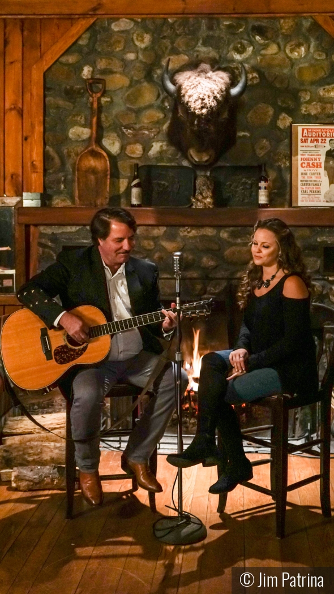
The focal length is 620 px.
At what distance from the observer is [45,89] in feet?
13.4

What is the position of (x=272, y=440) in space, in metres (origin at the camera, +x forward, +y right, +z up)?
(2.98, 0.51, -0.69)

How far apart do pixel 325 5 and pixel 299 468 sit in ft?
9.38

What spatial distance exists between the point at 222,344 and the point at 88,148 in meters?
1.57

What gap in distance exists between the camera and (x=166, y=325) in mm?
2867

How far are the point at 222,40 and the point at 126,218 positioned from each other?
1.72 m

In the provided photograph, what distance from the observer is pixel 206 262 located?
4004 millimetres

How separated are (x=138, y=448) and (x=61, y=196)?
1995 mm

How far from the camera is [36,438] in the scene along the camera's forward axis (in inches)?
128

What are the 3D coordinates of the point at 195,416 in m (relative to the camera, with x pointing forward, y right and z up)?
(4.00, 0.19, -0.77)

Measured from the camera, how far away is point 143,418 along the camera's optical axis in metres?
2.81

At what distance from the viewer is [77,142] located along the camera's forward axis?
4102 millimetres

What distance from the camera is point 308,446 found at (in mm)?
2762

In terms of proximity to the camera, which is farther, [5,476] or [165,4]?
[165,4]

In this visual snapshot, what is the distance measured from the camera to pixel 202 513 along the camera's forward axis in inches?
110

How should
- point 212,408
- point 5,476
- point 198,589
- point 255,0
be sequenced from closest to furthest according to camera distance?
1. point 198,589
2. point 212,408
3. point 5,476
4. point 255,0

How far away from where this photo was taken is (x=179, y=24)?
4023 millimetres

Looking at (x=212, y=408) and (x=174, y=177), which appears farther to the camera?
(x=174, y=177)

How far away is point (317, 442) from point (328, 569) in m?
0.64

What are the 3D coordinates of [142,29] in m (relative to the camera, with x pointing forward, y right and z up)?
(4.04, -0.16, 1.75)

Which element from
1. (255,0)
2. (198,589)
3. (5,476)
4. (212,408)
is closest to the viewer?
(198,589)

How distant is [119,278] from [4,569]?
1415 millimetres

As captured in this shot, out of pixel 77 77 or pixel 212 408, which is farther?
pixel 77 77
